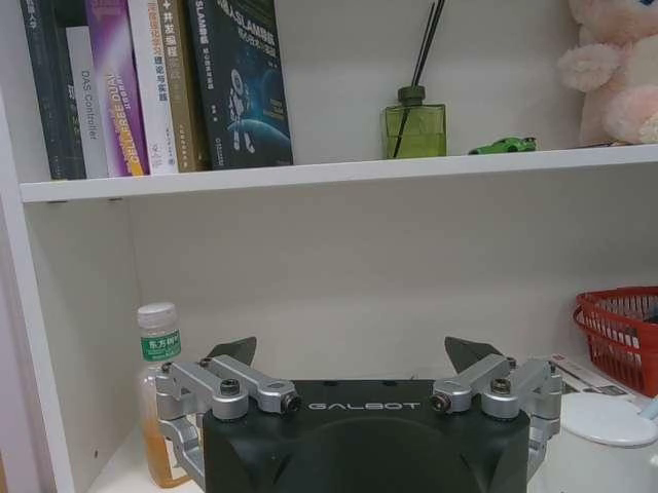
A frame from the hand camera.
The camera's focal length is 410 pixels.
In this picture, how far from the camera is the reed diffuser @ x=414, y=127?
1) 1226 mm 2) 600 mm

2

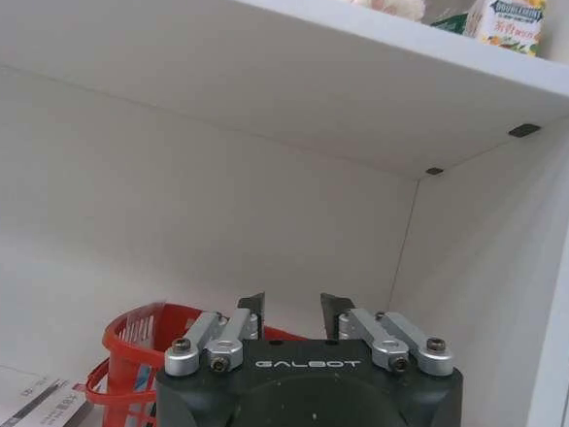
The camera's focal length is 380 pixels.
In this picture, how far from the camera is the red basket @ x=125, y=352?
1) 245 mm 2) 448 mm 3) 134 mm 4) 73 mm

1

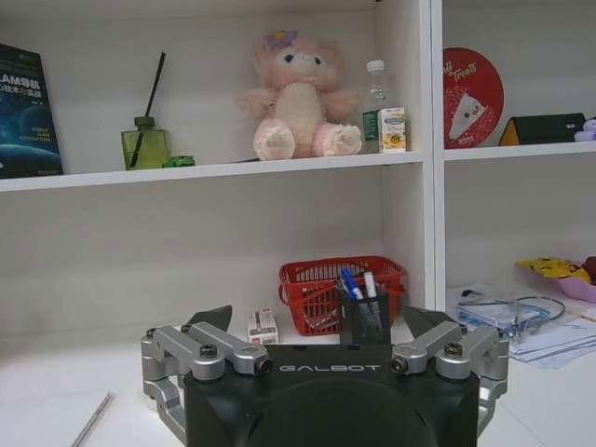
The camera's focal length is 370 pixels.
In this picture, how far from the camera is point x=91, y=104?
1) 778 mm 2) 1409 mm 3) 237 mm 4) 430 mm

1

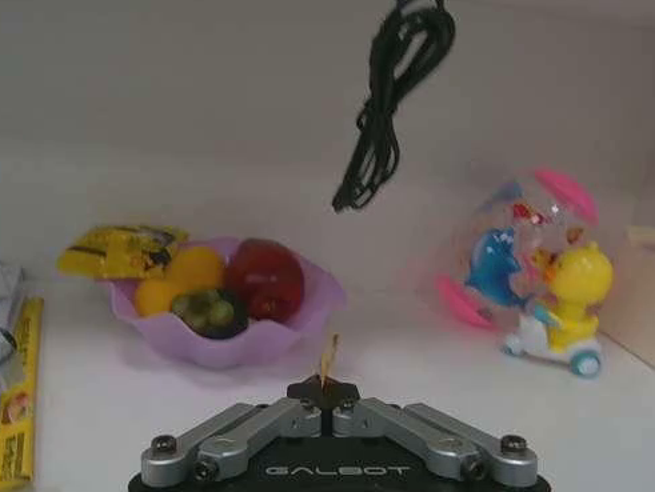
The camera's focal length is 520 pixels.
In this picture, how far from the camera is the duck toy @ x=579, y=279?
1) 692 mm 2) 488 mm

2

